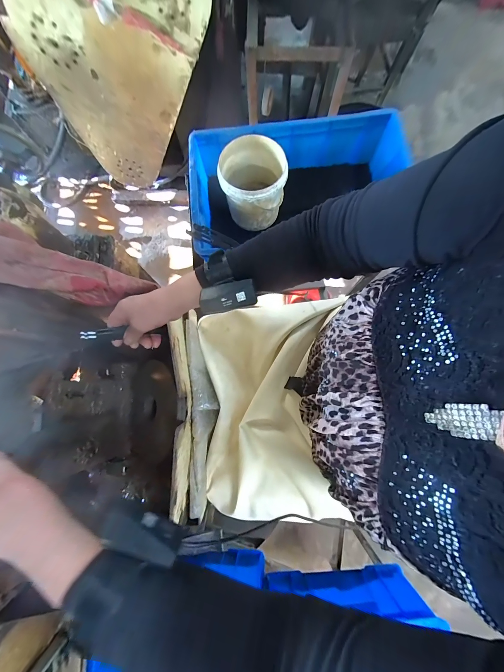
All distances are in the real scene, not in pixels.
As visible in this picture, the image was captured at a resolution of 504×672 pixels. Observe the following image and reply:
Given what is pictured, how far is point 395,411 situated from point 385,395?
14mm

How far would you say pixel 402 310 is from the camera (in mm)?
213

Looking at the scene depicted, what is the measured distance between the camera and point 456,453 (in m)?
0.17

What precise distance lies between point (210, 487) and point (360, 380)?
47.0 centimetres

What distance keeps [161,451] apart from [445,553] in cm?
53.3

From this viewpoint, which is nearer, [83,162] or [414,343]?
[414,343]

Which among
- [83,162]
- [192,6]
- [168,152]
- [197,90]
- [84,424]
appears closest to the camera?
[84,424]

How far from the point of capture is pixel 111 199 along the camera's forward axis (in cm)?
140.8

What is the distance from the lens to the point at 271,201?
1.873ft

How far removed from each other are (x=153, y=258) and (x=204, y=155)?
82.4cm

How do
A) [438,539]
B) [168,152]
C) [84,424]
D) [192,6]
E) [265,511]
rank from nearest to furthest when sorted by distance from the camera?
[438,539] → [84,424] → [265,511] → [192,6] → [168,152]

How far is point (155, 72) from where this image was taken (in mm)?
797

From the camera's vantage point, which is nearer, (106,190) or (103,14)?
(103,14)

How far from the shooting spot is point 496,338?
0.492 ft

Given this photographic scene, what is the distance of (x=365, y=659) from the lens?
5.90 inches

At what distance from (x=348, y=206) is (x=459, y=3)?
8.649 feet

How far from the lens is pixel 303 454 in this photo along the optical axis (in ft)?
1.39

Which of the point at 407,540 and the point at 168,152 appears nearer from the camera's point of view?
the point at 407,540

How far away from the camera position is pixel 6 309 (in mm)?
365

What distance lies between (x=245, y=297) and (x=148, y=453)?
446 millimetres

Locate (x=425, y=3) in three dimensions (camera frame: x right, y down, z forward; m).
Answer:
(0.806, -1.543, 1.140)

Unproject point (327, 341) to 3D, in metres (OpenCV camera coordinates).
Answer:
(0.081, 0.006, 0.263)

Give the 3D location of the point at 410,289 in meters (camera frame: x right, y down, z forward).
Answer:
(0.141, -0.042, 0.219)
